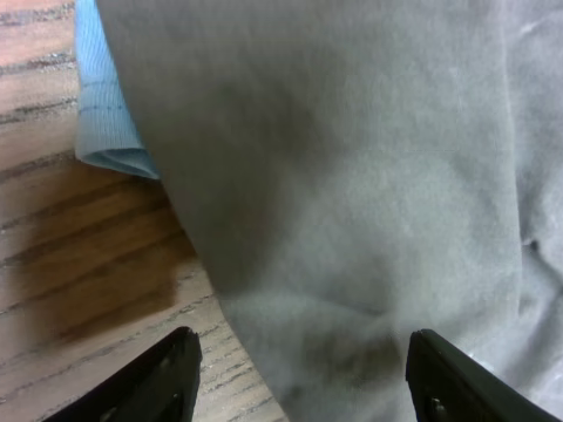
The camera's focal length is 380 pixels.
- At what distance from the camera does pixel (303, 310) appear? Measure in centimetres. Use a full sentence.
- Relative to the camera, pixel (303, 310) sits at a depth of 10.0 cm.
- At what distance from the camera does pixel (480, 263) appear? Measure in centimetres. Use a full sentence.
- Relative to the camera, pixel (480, 263) sits at a depth of 9.6 cm.
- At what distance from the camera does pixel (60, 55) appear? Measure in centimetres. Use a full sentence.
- Relative to the camera, pixel (60, 55) sits at a depth of 9.4 cm.
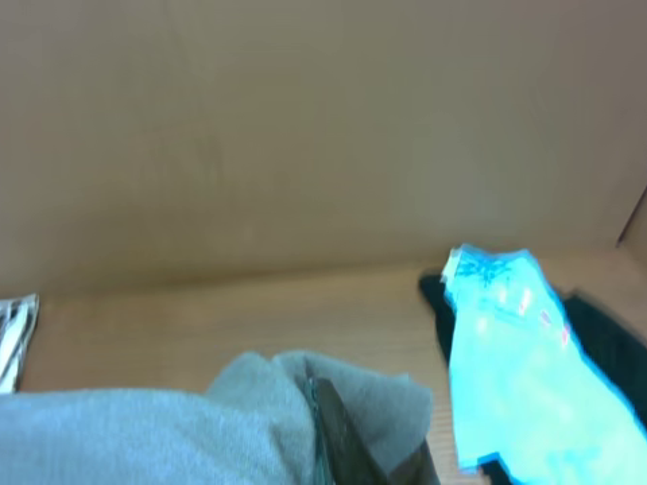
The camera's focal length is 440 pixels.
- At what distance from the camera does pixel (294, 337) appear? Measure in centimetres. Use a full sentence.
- Relative to the camera, pixel (294, 337) sits at a depth of 75.4 cm.
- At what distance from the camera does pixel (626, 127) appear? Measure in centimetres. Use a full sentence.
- Relative to the camera, pixel (626, 127) sits at a depth of 64.1 cm.
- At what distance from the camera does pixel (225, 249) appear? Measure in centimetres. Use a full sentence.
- Relative to the camera, pixel (225, 249) sits at a depth of 78.4 cm.
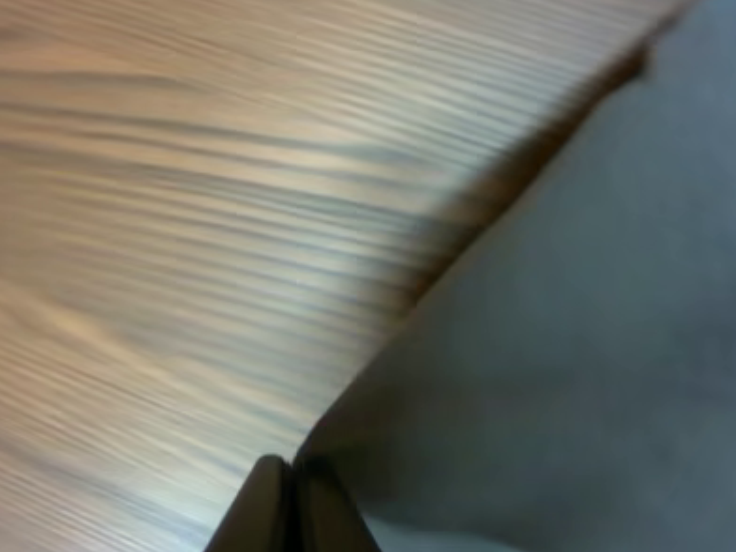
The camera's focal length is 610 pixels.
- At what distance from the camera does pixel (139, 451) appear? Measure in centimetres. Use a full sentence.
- Relative to the camera, pixel (139, 451) sits at a depth of 27.8 cm.
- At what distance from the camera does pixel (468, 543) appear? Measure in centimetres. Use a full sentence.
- Relative to the camera, pixel (468, 543) sits at a depth of 26.0 cm.
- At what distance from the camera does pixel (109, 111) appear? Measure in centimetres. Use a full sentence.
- Relative to the camera, pixel (109, 111) sits at a depth of 26.4 cm.
